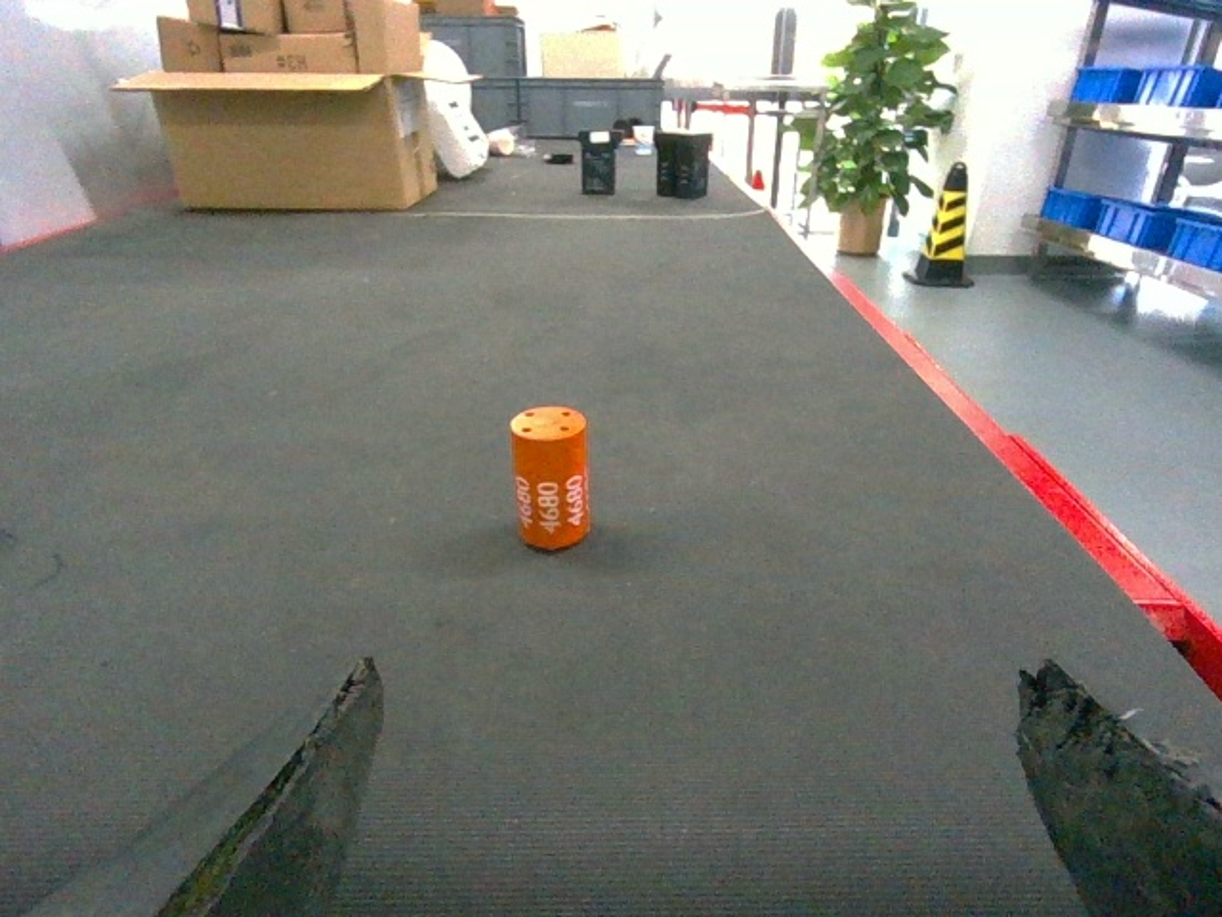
**Camera-to-orange cap range? I need it in centimeters.**
About 44.1 cm.

**The orange cap: how long? I need it in centimeters.**
About 8.7 cm.

**How wide does the hand have to open to take the orange cap? I need it in centimeters.**
About 4.2 cm.

